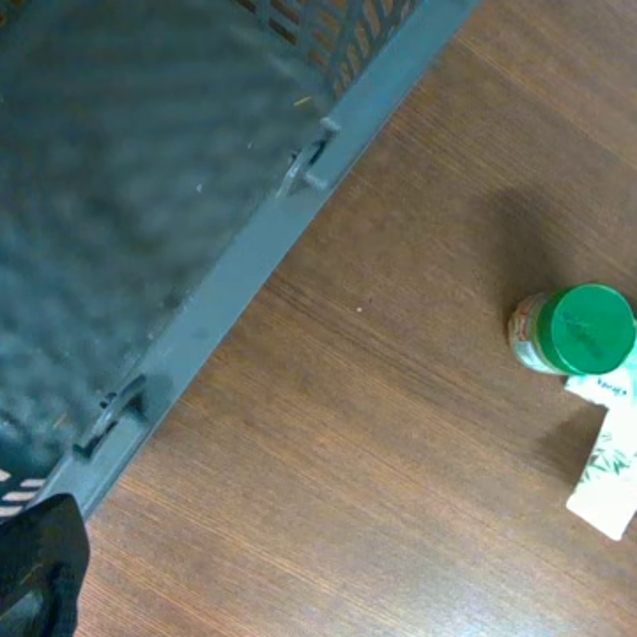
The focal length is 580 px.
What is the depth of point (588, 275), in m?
0.500
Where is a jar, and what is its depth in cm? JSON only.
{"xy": [574, 324], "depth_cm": 40.6}
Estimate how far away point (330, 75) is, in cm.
42.6
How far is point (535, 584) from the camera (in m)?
0.478
